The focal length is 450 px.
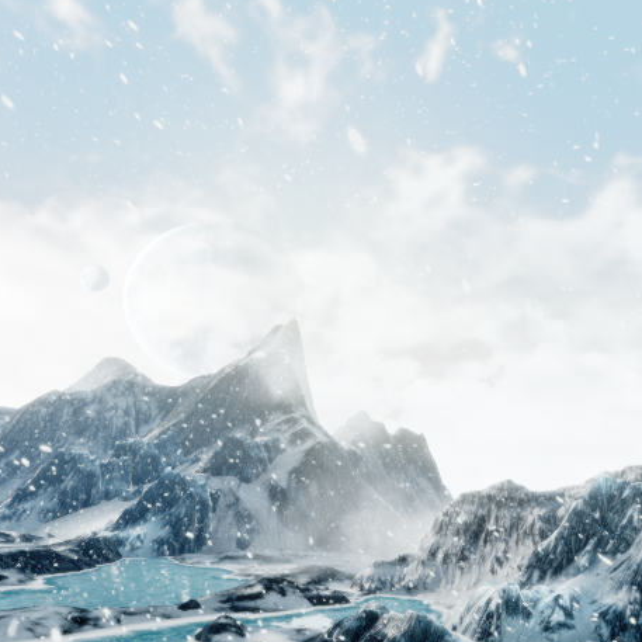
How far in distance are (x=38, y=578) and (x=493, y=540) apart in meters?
20.2

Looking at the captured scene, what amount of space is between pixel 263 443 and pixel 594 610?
39693mm

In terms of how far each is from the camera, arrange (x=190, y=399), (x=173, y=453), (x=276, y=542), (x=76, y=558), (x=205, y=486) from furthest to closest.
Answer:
(x=190, y=399)
(x=173, y=453)
(x=205, y=486)
(x=276, y=542)
(x=76, y=558)

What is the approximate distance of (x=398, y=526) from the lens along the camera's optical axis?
47.5 m

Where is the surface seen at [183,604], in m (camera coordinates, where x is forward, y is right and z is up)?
(14.77, -4.14, -8.93)

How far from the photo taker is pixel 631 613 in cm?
1222

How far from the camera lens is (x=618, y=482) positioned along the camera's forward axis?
17659mm

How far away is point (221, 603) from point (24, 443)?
84.2 metres

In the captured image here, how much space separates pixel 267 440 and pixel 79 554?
24610mm

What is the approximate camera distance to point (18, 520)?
132 ft

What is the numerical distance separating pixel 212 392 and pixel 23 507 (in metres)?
26.6

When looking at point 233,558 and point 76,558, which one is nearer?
point 76,558

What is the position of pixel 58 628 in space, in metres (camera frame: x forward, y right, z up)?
(11.92, -6.25, -7.55)

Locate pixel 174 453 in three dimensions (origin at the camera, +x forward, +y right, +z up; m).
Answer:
(56.65, -16.98, -16.19)

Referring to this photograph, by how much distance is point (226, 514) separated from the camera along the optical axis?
39.5 meters

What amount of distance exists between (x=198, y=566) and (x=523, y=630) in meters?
21.2

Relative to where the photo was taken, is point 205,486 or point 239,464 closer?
point 205,486

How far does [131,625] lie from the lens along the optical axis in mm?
12965

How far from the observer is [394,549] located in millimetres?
41534

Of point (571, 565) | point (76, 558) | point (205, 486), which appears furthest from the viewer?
point (205, 486)

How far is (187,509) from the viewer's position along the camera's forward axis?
1436 inches

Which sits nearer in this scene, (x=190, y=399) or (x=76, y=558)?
(x=76, y=558)

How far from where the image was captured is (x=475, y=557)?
67.7 feet
